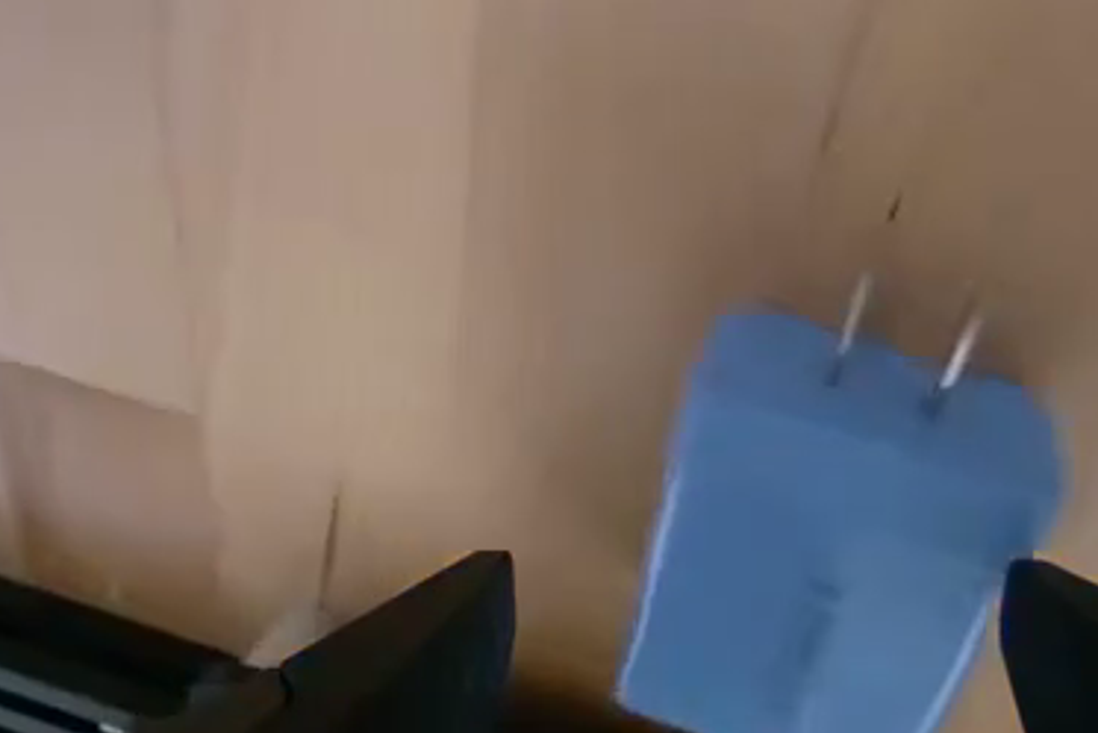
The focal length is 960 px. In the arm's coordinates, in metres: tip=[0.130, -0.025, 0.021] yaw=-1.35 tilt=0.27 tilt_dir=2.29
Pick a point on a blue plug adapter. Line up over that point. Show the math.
Blue plug adapter: at (840, 546)
Where the gripper would land: (764, 556)
Offset right in the picture ~ 0.009 m
Offset up in the picture ~ 0.003 m
Picture right, in the arm's axes = (cos(yaw), sin(yaw)) = (cos(-1.35), sin(-1.35)) = (0.219, -0.976)
Picture up, in the arm's axes = (-sin(yaw), cos(yaw)) = (0.976, 0.219)
Move = offset right * picture right + offset up * picture up = 0.009 * (0.219, -0.976) + 0.003 * (0.976, 0.219) = (0.005, -0.008) m
Goal = tip + move = (0.130, -0.025) + (0.005, -0.008) = (0.135, -0.033) m
Length of the move = sqrt(0.005**2 + (-0.008)**2) = 0.009 m
Lined up before the move (within 0.02 m)? 0.009 < 0.02, so yes
